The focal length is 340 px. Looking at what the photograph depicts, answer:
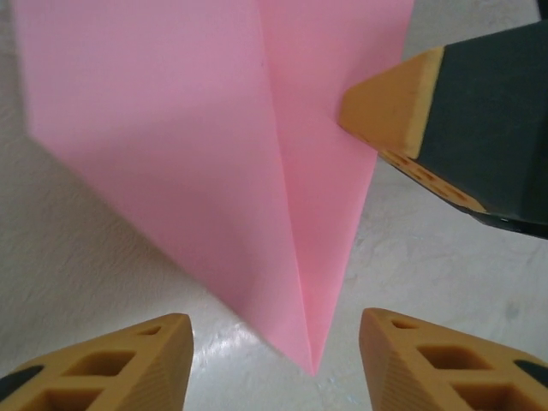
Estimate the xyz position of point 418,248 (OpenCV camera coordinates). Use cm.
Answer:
(9.2, 2.8, 20.6)

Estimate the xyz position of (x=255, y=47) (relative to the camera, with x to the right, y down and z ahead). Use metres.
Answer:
(-0.006, -0.067, 0.142)

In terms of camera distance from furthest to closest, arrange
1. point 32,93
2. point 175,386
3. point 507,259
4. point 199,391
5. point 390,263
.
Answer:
1. point 507,259
2. point 390,263
3. point 199,391
4. point 32,93
5. point 175,386

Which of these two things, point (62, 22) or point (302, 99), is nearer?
point (62, 22)

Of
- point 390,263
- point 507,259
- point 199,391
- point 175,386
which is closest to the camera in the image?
point 175,386

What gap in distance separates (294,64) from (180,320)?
11.3 centimetres

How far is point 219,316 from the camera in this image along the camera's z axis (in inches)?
5.40

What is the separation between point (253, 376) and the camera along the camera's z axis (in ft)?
0.476

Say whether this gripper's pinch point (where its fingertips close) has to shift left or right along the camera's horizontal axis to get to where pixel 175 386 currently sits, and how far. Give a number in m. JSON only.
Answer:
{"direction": "left", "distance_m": 0.024}

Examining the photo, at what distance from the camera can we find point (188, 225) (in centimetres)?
13.0

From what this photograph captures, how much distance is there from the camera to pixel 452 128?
0.340 feet

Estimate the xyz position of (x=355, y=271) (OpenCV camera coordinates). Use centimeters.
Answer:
(4.5, 3.6, 17.8)

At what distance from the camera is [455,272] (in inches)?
8.94

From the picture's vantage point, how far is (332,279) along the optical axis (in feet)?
0.509

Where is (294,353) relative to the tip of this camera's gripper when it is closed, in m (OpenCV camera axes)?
(0.011, 0.036, 0.063)

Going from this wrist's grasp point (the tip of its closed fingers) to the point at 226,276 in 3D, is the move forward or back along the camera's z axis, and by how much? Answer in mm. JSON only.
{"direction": "forward", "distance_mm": 44}

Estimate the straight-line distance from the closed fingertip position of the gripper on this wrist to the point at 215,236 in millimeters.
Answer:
52

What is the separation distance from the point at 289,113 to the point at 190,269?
78 millimetres

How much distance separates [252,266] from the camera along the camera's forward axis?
143 mm

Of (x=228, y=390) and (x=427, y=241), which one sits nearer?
(x=228, y=390)

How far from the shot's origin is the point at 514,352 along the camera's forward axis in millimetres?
66

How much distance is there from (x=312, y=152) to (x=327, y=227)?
0.111 feet

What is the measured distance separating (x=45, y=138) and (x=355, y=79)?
0.389 feet

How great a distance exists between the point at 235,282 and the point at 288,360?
4.8 cm

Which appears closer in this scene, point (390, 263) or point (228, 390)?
point (228, 390)

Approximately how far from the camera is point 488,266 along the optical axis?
0.251m

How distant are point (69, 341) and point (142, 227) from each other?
4.4cm
